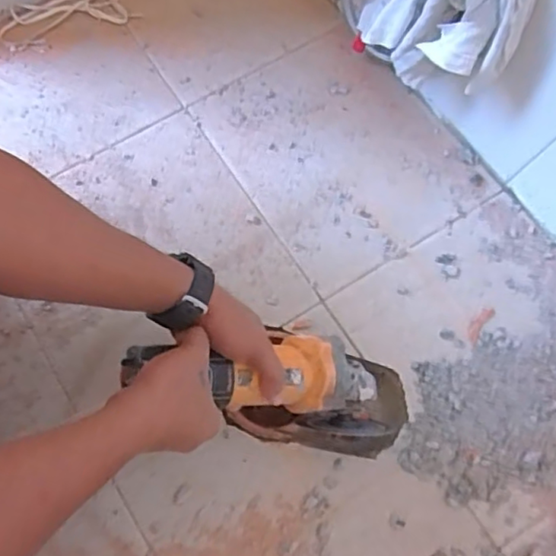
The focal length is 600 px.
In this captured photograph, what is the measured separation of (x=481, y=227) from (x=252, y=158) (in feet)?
0.931

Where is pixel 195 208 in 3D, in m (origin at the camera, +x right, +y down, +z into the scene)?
(-0.103, -0.086, 0.724)

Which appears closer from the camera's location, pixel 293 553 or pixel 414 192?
pixel 293 553

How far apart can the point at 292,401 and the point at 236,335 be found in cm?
10.1

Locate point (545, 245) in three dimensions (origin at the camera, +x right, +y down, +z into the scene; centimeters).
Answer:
(30.6, -4.0, 77.6)

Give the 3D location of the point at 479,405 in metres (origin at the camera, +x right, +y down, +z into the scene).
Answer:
(0.209, 0.136, 0.700)

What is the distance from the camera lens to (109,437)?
0.407 meters

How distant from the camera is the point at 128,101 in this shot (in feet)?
2.487

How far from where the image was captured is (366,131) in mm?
798

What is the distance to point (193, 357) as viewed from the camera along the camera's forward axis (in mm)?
491

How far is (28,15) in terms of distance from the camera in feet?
2.553

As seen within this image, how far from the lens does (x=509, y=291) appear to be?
75.2 centimetres

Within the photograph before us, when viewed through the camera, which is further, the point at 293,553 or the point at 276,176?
the point at 276,176

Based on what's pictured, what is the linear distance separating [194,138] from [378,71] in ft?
0.866

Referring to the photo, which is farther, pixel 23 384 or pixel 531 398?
pixel 531 398

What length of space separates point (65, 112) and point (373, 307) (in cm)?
45.7

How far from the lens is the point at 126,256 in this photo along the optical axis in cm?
46.9

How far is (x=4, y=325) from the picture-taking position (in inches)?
24.93

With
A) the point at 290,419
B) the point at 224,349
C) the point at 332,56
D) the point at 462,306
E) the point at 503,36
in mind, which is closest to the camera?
the point at 224,349

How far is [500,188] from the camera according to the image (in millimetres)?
791

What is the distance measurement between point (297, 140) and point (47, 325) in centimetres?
38.5

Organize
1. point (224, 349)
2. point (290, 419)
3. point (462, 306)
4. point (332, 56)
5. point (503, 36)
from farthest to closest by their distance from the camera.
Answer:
point (332, 56), point (462, 306), point (290, 419), point (503, 36), point (224, 349)

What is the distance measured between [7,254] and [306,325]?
0.374m
